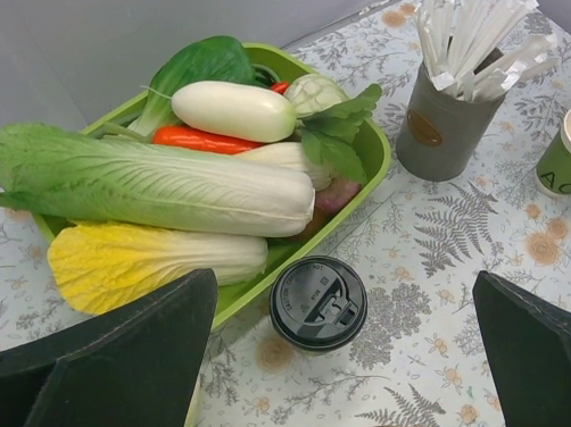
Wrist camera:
Keeping the gripper fixed, does the grey straw holder at (443, 127) need to slide rightward to come in line with it?
a. Yes
b. No
b.
If we want the gripper closer to the green tray at (372, 144), do we nudge it right or left?
a. right
b. left
a.
